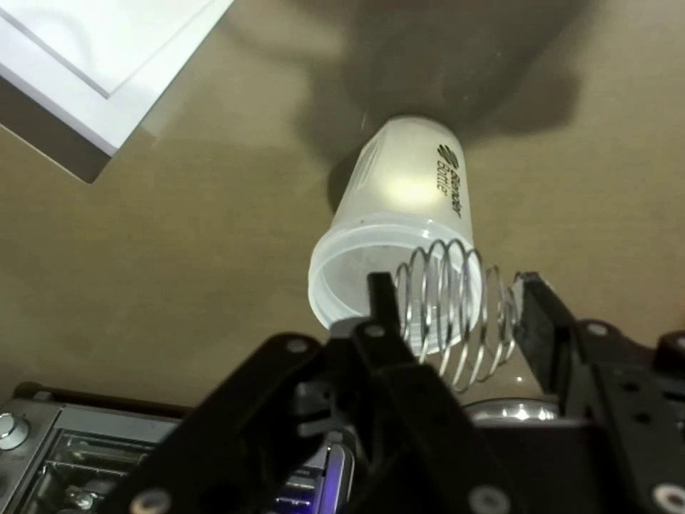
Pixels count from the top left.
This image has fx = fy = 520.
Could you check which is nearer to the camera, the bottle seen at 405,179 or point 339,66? bottle seen at 405,179
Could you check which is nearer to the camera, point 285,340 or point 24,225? point 285,340
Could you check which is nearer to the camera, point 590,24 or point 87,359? point 590,24
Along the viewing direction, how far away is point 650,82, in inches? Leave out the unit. 11.6
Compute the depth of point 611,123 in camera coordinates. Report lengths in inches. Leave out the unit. 12.4
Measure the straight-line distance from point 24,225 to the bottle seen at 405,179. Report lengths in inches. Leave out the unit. 14.7
